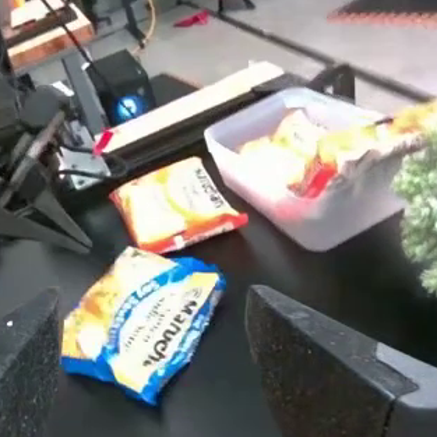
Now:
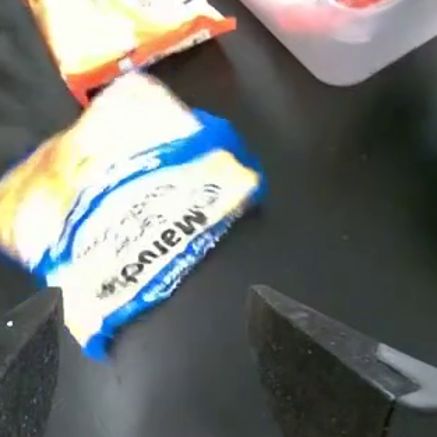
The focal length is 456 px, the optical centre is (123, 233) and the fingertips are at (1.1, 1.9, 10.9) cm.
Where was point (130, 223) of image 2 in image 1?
[153, 318]
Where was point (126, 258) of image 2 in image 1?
[155, 339]
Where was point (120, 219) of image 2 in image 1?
[146, 317]
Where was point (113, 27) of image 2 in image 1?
[172, 219]
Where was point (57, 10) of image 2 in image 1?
[139, 211]
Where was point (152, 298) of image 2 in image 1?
[177, 362]
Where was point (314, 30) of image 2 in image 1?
[292, 214]
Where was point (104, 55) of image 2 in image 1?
[164, 232]
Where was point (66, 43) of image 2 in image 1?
[141, 226]
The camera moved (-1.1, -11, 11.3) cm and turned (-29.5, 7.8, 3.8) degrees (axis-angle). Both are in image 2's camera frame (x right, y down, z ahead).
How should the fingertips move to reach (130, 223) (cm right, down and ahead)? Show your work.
Match in image 1: (153, 318)
Lens distortion: small
Corrected for the turn = (153, 318) rotated by (29.5, -7.8, -3.8) degrees = (87, 76)
Shift in y = 76 - 223 = -147 px
Pixels from centre = 76 - 233 = -157 px
Depth = (focal length × move down - pixels from centre × move ahead) / shift = (456 × (-11) - (-157) × 11.3) / (-147) = (-5016 - (-1774.1)) / (-147) = -3241.9 / (-147) = 22.1 cm
Right of the camera = (x - centre x) × depth / focal length = (130 - 123) × 22.1 / 456 = 0.3 cm
Down from the camera = (y - centre y) × depth / focal length = (223 - 233) × 22.1 / 456 = -0.5 cm
From the fingertips = (right, down, depth) - fingertips = (0.3, -0.5, 22.1) - (1.1, 1.9, 10.9) = (-0.8, -2.4, 11.2) cm
Between the fingers? no
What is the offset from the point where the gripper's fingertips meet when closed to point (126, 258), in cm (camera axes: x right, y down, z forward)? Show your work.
Match in image 1: (155, 339)
Lens distortion: small
Corrected for the turn = (155, 339) rotated by (29.5, -7.8, -3.8) degrees = (90, 98)
Shift in y = 98 - 258 = -160 px
Pixels from centre = 98 - 233 = -135 px
Depth = (focal length × move down - pixels from centre × move ahead) / shift = (456 × (-11) - (-135) × 11.3) / (-160) = (-5016 - (-1525.5)) / (-160) = -3490.5 / (-160) = 21.8 cm
Right of the camera = (x - centre x) × depth / focal length = (126 - 123) × 21.8 / 456 = 0.1 cm
Down from the camera = (y - centre y) × depth / focal length = (258 - 233) × 21.8 / 456 = 1.2 cm
From the fingertips = (right, down, depth) - fingertips = (0.1, 1.2, 21.8) - (1.1, 1.9, 10.9) = (-1.0, -0.7, 10.9) cm
Between the fingers? no
